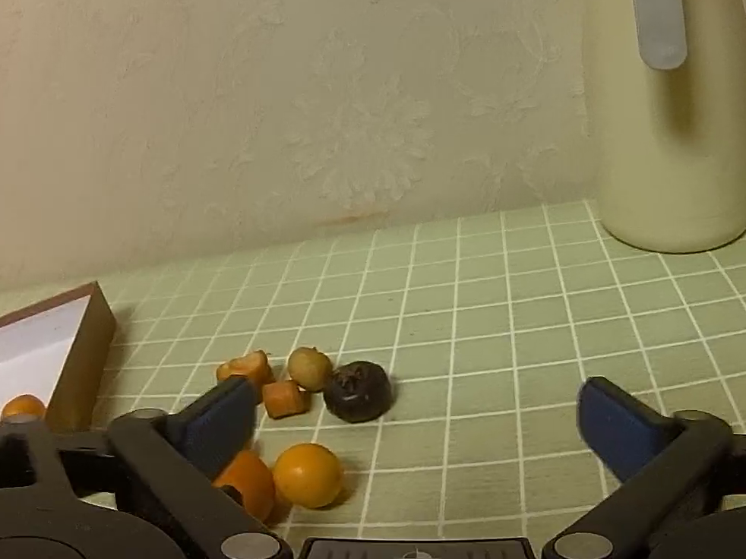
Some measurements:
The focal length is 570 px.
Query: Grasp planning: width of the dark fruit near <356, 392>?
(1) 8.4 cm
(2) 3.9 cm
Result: 2
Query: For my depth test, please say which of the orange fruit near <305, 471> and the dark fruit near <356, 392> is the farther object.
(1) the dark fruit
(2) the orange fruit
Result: 1
